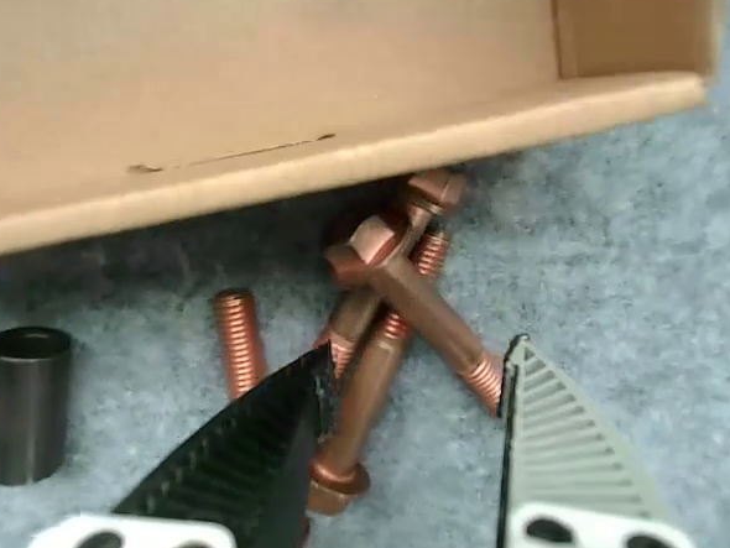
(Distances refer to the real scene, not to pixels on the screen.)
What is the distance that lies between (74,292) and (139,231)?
0.02m

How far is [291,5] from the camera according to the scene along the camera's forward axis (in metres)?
0.12

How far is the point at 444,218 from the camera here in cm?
13.3

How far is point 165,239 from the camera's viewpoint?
0.13 meters

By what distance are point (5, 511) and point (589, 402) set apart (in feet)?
0.50

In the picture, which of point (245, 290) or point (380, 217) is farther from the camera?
point (245, 290)

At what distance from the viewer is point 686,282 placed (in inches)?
5.48

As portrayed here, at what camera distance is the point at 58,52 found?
0.388 feet

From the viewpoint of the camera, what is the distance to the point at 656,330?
142 mm

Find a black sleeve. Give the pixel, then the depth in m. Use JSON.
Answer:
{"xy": [26, 403], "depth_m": 0.127}

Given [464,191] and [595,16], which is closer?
[595,16]

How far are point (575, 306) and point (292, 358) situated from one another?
2.84 inches

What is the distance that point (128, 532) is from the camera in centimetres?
7.3

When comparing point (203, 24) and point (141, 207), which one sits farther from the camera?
point (203, 24)

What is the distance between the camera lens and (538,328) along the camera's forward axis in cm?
14.1

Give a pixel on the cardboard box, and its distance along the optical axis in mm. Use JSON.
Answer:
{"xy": [271, 82], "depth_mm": 122}

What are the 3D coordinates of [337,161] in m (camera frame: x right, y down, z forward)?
(-0.004, -0.015, 0.076)

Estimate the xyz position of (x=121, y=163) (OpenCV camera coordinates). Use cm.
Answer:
(-5.4, -2.5, 12.5)

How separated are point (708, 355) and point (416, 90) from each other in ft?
0.33
